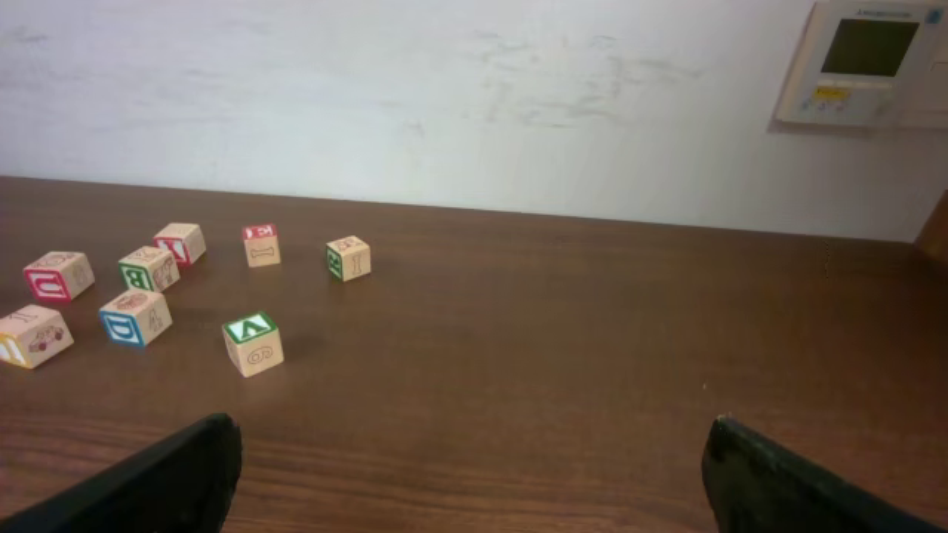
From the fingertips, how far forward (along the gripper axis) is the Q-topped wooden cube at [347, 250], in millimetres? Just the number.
341
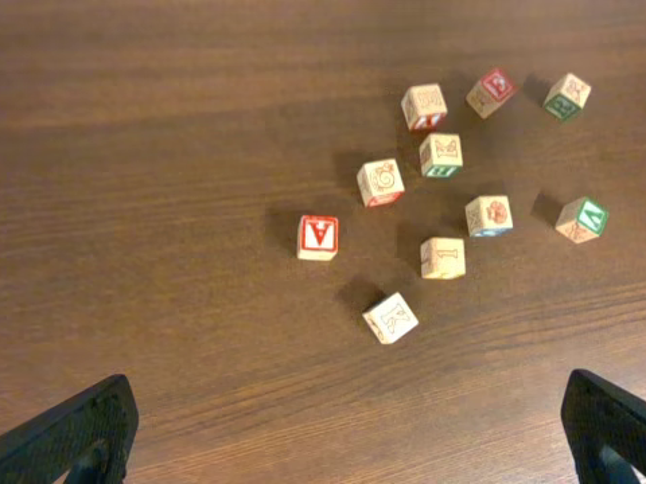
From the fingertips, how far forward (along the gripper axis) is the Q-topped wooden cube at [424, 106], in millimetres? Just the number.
354
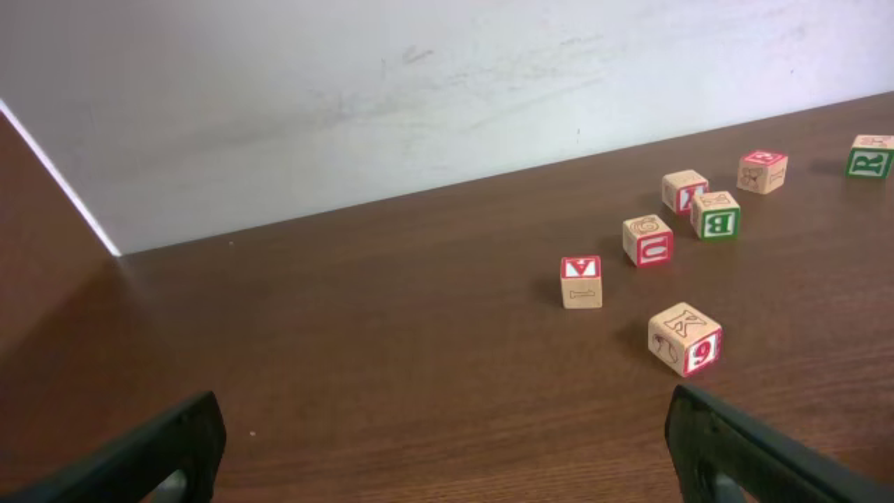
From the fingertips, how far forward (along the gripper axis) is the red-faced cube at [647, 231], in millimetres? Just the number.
278
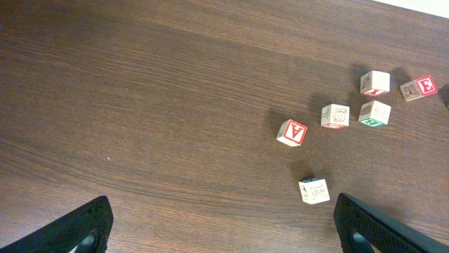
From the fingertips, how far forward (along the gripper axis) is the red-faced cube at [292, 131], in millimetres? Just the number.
228
